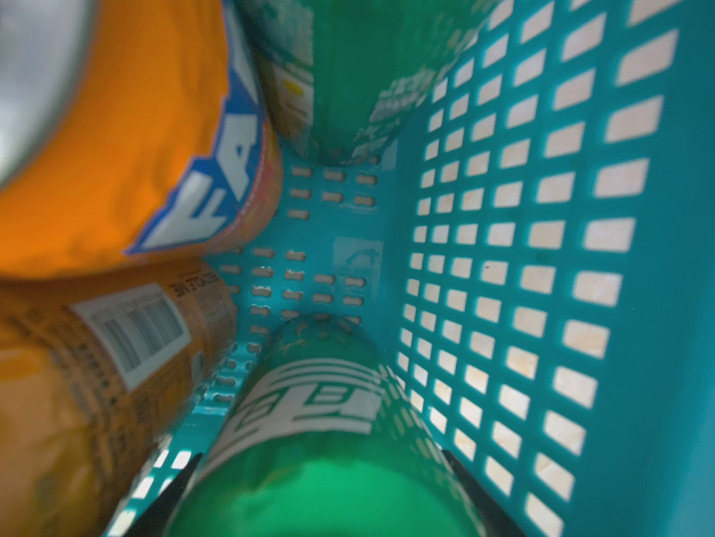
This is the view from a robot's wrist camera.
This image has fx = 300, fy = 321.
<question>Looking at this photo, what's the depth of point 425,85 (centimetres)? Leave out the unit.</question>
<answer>7.4</answer>
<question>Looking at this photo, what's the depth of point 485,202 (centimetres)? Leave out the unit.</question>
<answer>10.2</answer>
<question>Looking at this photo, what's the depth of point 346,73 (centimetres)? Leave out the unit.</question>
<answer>6.3</answer>
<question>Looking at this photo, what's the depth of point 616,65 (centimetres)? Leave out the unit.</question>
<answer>7.1</answer>
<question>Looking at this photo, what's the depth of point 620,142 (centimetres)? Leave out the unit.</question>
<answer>6.9</answer>
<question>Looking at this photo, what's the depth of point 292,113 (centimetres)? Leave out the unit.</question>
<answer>8.8</answer>
